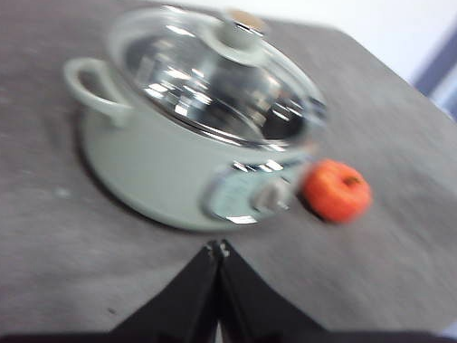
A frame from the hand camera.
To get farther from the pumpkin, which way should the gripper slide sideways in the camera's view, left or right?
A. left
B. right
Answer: A
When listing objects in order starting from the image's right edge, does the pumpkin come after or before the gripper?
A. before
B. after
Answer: A
